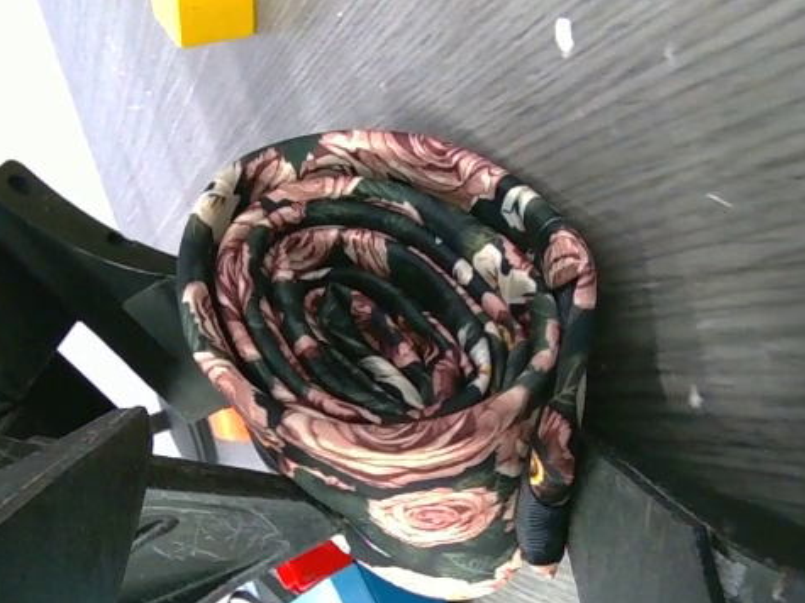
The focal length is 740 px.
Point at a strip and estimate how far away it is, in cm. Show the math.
Pixel: (390, 275)
Endpoints: (356, 558), (403, 133)
Apparent size = √((403 − 356)² + (558 − 133)²) = 428 px
True size ≈ 8.7 cm
Depth = focal length × true size / apparent size = 740 × 8.7 / 428 = 15.0 cm
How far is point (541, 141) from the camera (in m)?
0.130
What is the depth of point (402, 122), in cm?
16.9
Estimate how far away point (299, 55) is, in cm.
20.6
